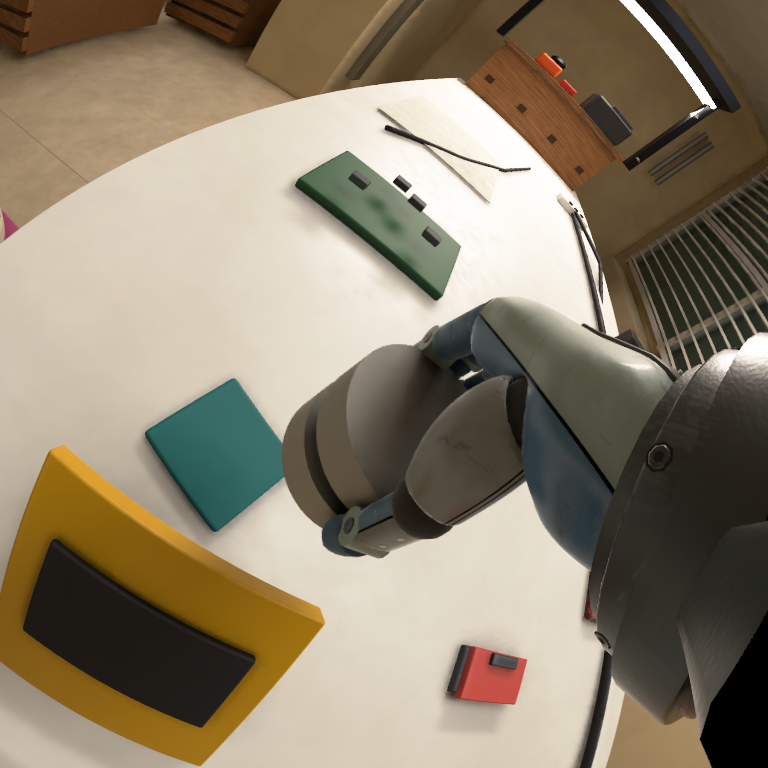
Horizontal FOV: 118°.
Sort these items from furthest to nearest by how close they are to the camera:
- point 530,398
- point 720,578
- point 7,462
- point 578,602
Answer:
point 578,602 > point 7,462 > point 530,398 > point 720,578

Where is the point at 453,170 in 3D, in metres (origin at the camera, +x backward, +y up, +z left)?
(-0.879, 0.575, -0.187)

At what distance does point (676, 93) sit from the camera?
7.893ft

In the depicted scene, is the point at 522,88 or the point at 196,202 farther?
the point at 522,88

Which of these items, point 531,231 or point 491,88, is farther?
point 491,88

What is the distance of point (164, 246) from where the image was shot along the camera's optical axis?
12.95 inches

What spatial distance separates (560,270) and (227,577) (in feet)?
3.931

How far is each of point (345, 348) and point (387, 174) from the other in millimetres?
442

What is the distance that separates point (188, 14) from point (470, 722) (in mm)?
4110

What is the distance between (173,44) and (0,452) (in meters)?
3.325

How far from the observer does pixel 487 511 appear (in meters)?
0.450

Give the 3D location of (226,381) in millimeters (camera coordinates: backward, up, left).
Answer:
(-322, 2, 145)

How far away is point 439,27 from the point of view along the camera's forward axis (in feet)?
8.340

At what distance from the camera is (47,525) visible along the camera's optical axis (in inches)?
4.27

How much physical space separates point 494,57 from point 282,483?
9.125 feet

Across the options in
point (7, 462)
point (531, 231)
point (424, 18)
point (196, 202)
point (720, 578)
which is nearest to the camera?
point (720, 578)

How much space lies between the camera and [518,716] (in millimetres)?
338

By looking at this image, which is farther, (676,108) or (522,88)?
(676,108)

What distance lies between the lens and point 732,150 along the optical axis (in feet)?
8.153

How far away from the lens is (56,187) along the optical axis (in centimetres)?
94.4

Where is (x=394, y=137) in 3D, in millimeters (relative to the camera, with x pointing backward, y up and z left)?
(-764, 595, -25)

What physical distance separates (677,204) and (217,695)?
566.4cm

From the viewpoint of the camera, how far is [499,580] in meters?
0.415
